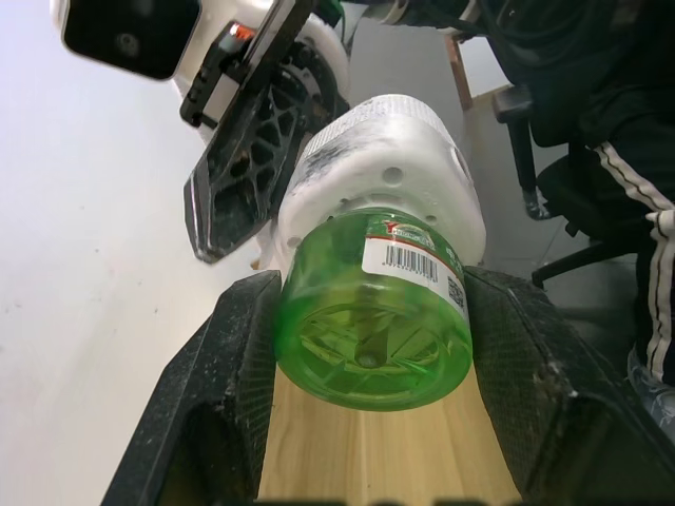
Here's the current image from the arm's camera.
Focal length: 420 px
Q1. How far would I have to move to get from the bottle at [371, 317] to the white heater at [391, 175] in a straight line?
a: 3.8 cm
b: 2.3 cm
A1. a

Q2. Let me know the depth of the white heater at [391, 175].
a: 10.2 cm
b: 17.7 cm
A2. a

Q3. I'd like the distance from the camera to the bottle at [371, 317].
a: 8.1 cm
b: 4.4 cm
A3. a

